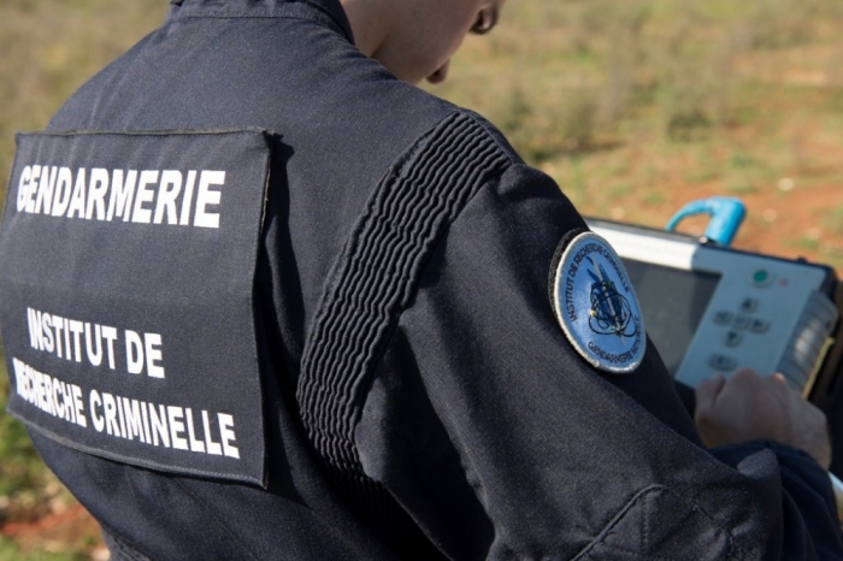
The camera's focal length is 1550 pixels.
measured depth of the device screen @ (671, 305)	1.459 m
